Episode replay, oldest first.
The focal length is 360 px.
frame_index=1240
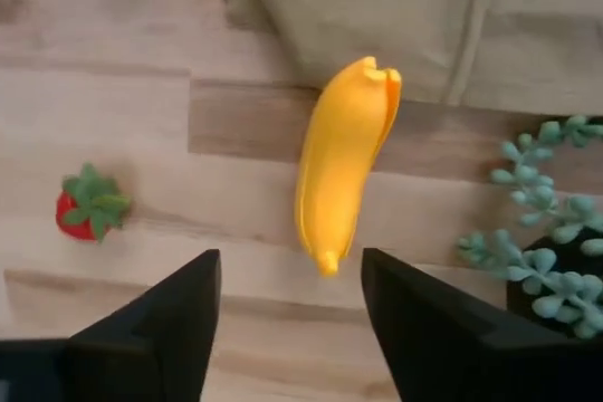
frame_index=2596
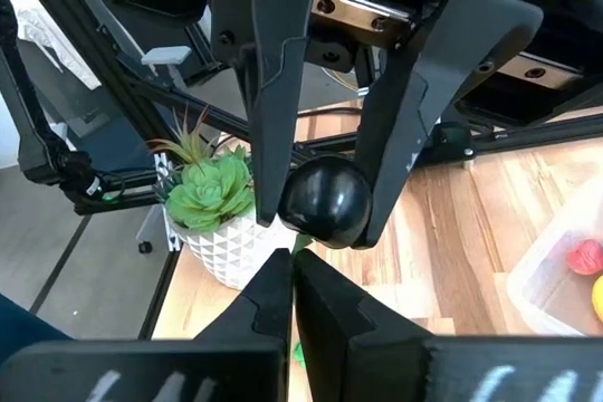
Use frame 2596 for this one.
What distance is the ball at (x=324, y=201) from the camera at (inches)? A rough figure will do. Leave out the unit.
4
